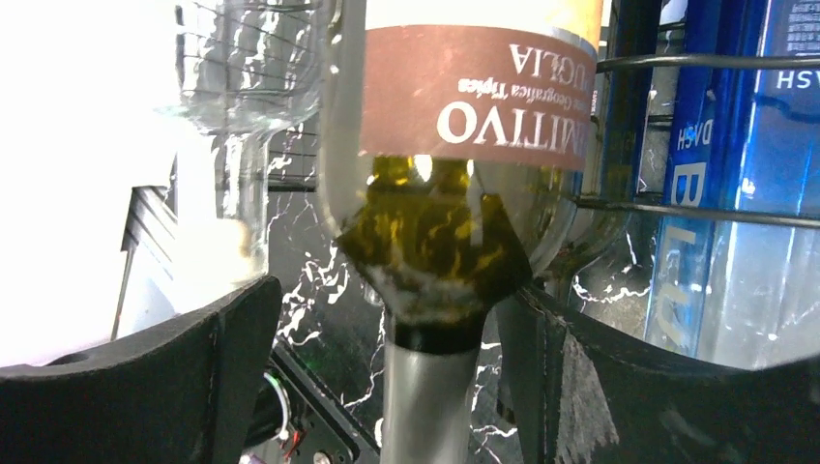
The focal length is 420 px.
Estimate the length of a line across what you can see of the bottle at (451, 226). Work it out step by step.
True size ≈ 6.2 cm
Edges: (323, 213), (562, 238)
Apparent size = √((562 − 323)² + (238 − 213)²) = 240 px
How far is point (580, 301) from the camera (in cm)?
24.3
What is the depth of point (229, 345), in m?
0.109
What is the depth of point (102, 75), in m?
0.415
